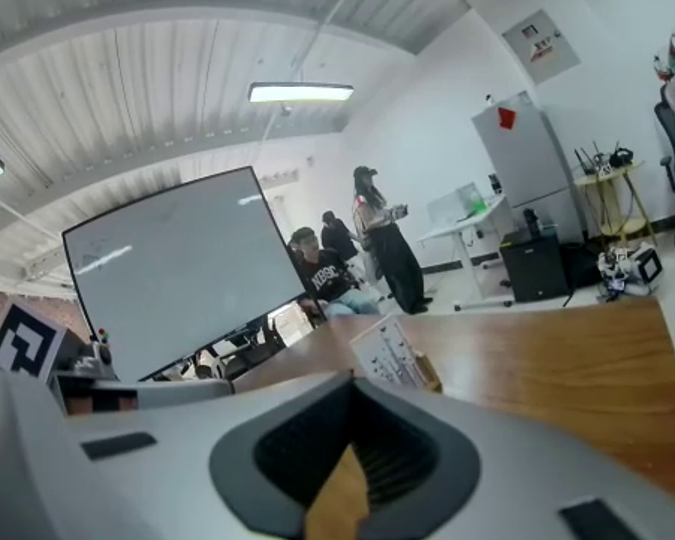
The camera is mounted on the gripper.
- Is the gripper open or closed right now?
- I can't tell for sure, because the gripper's jaws aren't clearly visible in this view.
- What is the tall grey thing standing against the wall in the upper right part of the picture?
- It looks like a two-door refrigerator with a red decoration on it.
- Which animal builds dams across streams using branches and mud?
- Beavers build dams out of branches and mud.
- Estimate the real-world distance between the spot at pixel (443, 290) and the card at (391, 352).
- roughly 2.44 meters
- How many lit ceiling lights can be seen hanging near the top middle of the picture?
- There is one lit ceiling light there.
